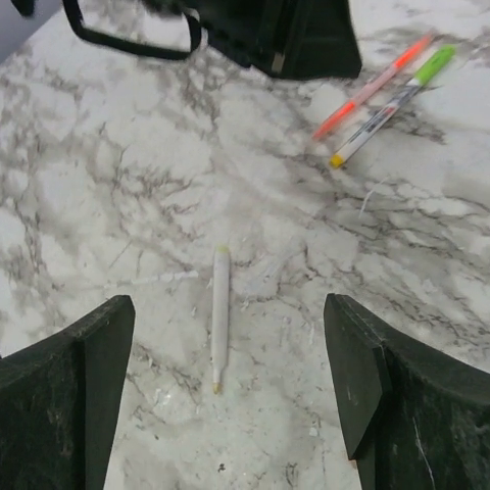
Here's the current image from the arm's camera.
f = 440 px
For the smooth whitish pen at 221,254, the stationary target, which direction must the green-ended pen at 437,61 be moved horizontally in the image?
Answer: Left.
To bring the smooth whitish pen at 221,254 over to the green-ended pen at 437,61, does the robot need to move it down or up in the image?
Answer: Up.
